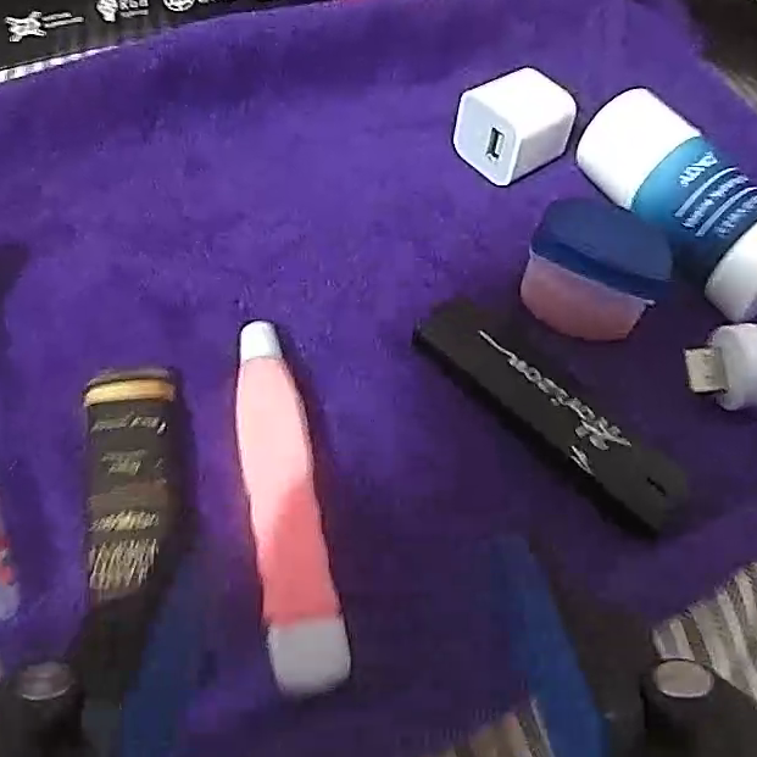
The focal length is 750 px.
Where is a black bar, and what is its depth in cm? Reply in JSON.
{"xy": [551, 413], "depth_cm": 18.1}
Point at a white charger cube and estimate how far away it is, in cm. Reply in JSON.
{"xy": [515, 126], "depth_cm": 21.9}
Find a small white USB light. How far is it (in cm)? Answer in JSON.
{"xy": [751, 362], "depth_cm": 18.0}
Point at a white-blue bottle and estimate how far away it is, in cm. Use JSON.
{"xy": [696, 202], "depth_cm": 19.9}
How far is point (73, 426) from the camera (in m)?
0.181
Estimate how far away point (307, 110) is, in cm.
24.8
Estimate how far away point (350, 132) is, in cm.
24.7
